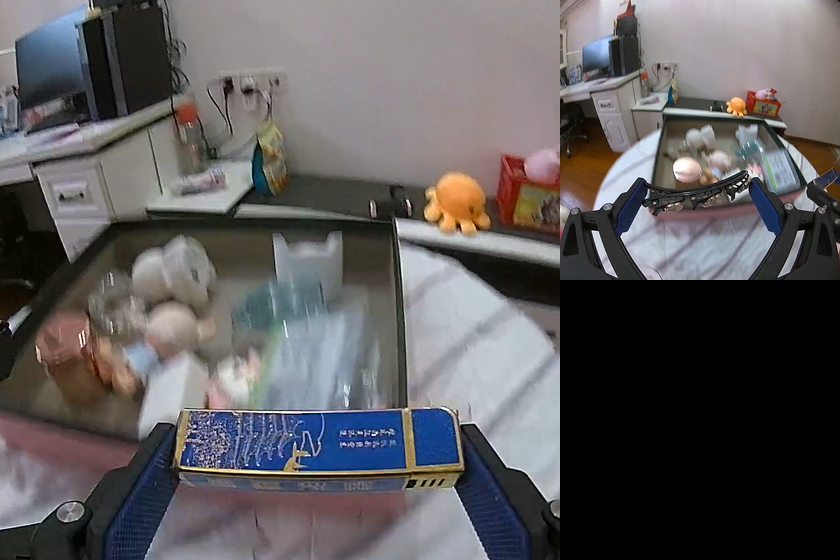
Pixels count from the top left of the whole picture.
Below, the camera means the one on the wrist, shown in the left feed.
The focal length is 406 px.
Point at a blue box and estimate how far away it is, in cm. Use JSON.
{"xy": [322, 450], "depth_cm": 10.2}
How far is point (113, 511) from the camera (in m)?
0.069
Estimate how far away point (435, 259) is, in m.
0.391
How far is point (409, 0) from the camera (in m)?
0.911
